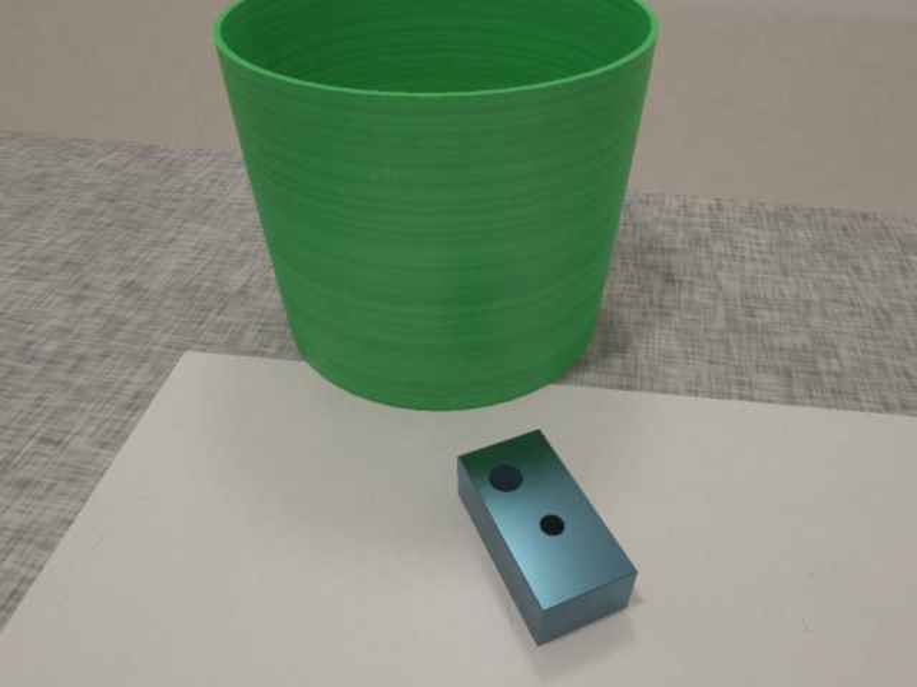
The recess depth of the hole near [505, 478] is 12 millimeters.
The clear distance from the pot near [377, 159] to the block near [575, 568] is 43 millimeters.
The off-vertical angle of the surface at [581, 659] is 90 deg.
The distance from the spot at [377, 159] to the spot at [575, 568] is 173 millimeters.
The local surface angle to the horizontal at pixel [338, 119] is 89 deg.
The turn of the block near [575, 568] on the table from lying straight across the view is 67 deg.
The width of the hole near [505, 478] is 15 millimeters.
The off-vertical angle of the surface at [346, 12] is 1 deg.
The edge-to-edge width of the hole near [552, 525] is 10 millimeters.
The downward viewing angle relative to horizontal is 41 deg.
